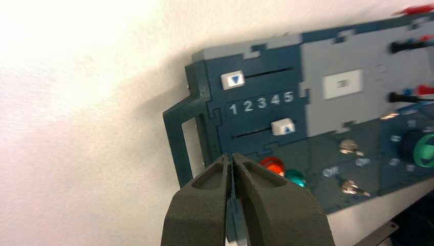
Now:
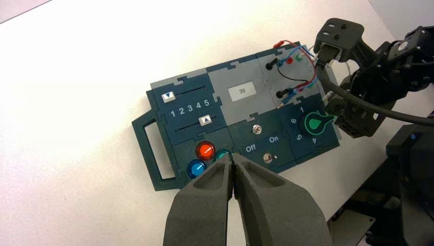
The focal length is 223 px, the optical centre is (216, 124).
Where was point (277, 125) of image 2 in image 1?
[372, 142]
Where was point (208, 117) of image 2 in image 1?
[288, 123]
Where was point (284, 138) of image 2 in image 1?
[376, 161]
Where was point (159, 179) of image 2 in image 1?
hidden
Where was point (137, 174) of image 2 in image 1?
[154, 170]
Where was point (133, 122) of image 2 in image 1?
[165, 115]
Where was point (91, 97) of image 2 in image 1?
[90, 44]
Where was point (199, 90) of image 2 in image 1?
[282, 74]
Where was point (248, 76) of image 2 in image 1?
[359, 59]
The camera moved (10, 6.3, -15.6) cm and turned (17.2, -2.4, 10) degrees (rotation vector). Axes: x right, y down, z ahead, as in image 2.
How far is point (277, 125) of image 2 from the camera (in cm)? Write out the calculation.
Same point in image 1: (372, 142)
Lens distortion: small
Without the rotation = (372, 142) rotated by (-17.2, 2.4, -10) degrees = (402, 183)
Disparity in x = 402 − 277 = 125 px
Pixels from centre = 402 − 216 = 186 px
Depth = (focal length × move right − pixels from centre × move ahead) / disparity = (223 × 10 − 186 × (-15.6)) / 125 = (2230 − (-2901.6)) / 125 = 5131.6 / 125 = 41.1 cm
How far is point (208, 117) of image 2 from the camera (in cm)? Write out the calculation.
Same point in image 1: (288, 123)
Lens distortion: small
Without the rotation = (288, 123) rotated by (-17.2, 2.4, -10) degrees = (306, 178)
Disparity in x = 306 − 208 = 98 px
Pixels from centre = 306 − 216 = 90 px
Depth = (focal length × move right − pixels from centre × move ahead) / disparity = (223 × 10 − 90 × (-15.6)) / 98 = (2230 − (-1404)) / 98 = 3634 / 98 = 37.1 cm
